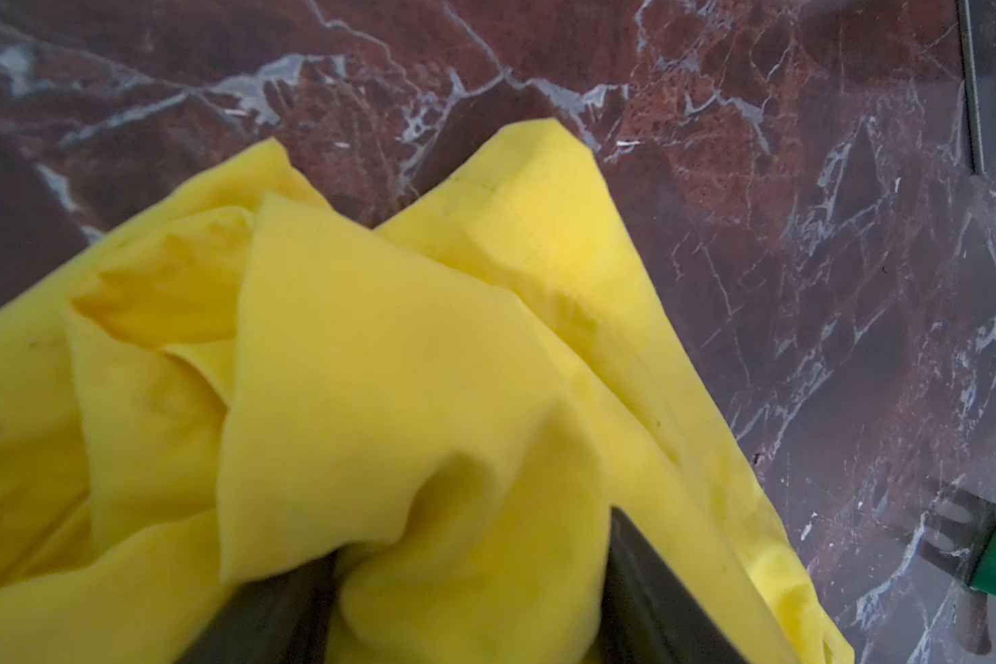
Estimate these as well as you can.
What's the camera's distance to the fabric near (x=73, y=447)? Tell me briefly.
The z-distance from the camera to the fabric near (x=73, y=447) is 0.079 meters.
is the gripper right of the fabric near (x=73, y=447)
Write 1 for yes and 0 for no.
1
